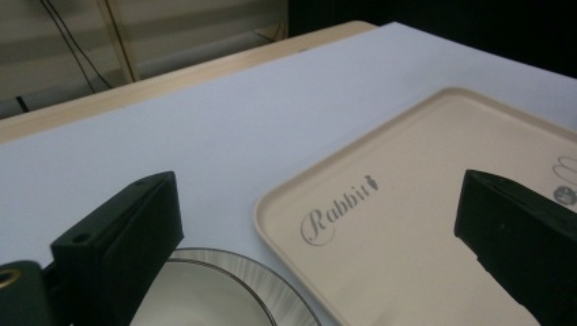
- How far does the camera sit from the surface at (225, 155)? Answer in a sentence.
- The surface at (225, 155) sits about 32.1 centimeters away.
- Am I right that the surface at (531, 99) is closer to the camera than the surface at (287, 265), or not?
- No.
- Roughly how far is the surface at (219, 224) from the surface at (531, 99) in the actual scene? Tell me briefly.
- Close to 47.4 centimeters.
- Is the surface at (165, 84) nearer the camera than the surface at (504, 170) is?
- No.
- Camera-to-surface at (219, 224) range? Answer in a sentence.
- The surface at (219, 224) sits about 25.6 centimeters away.
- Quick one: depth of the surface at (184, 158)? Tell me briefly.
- About 31.5 centimeters.
